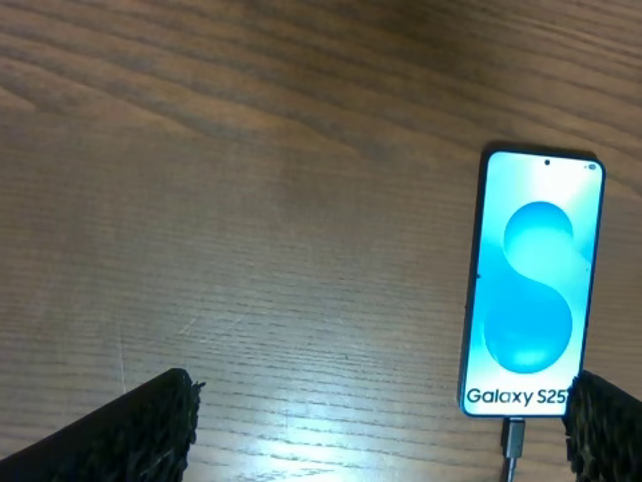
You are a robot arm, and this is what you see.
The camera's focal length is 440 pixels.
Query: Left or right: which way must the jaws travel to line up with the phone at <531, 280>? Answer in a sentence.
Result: Pretty sure it's right.
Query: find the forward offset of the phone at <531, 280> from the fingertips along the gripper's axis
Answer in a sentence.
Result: I'd say 14.9 centimeters.
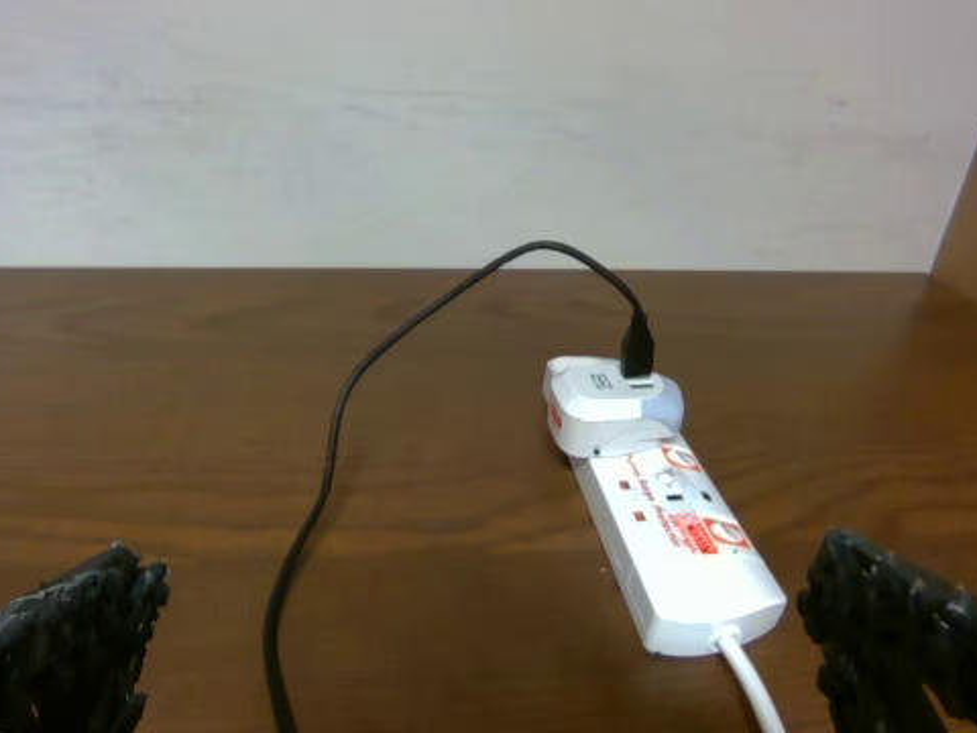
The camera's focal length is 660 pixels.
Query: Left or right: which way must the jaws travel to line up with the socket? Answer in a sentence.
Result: Pretty sure it's right.
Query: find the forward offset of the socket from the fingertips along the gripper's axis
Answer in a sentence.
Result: I'd say 17.6 centimeters.
